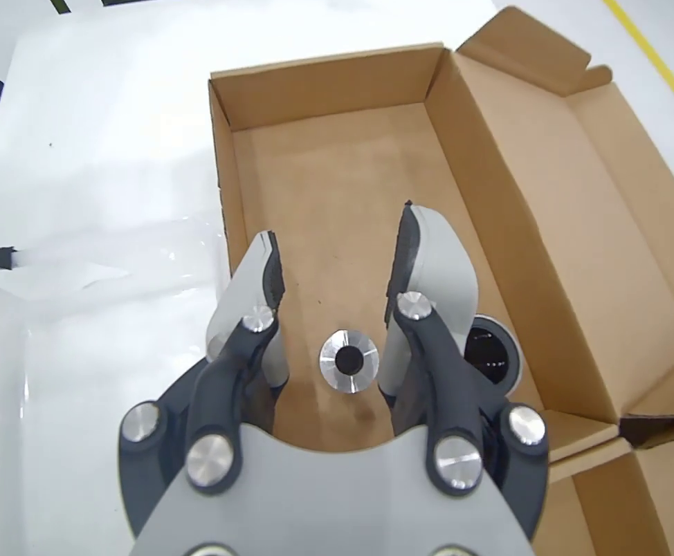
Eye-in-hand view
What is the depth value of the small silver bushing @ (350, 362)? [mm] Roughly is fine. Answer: About 255 millimetres.
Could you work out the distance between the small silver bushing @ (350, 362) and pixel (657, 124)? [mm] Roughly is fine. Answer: About 1606 millimetres.
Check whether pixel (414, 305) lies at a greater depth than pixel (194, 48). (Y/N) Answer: N.
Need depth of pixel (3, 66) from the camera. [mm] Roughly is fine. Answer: About 970 millimetres.
